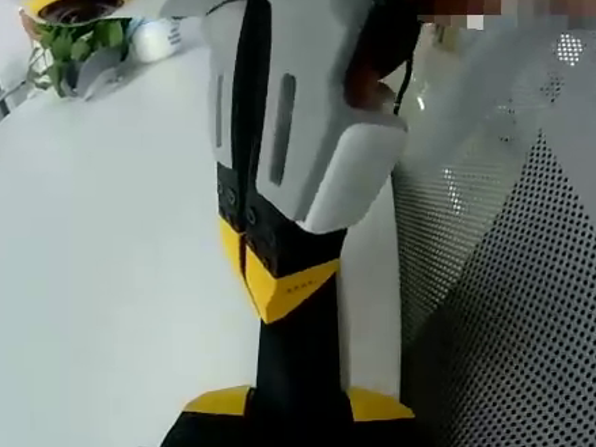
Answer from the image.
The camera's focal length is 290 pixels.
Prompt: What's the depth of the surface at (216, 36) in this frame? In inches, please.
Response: ~3.3 in

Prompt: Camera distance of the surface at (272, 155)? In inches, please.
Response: ~2.8 in

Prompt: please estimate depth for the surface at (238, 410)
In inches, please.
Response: ~3.1 in

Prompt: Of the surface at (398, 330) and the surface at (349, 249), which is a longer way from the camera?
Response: The surface at (349, 249)

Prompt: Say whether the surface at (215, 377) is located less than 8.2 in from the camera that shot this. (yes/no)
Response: Yes

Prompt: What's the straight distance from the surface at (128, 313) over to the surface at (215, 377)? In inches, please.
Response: ~2.7 in

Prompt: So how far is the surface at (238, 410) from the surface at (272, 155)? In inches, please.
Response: ~3.2 in

